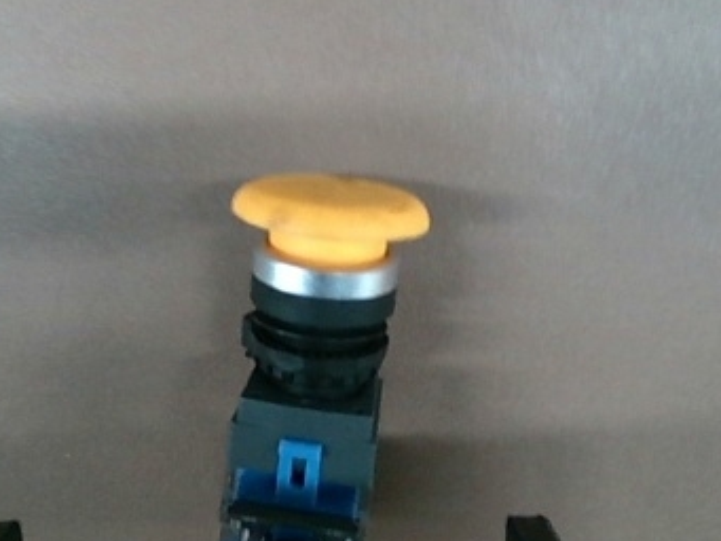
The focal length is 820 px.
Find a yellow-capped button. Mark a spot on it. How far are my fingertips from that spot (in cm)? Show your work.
Where the fingertips would meet: pixel (266, 533), depth ~ 16.4 cm
Yellow-capped button: pixel (330, 222), depth ~ 15.7 cm
Forward = object depth - fingertip depth = 15.7 - 16.4 = -0.7 cm
Right of the fingertips ~ 1.3 cm
Down from the fingertips ~ -6.2 cm
Straight-line distance = sqrt(forward**2 + right**2 + down**2) = sqrt((-0.7)**2 + 1.3**2 + (-6.2)**2) = 6.4 cm
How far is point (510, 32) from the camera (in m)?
0.179
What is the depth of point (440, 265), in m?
0.188
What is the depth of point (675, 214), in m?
0.180
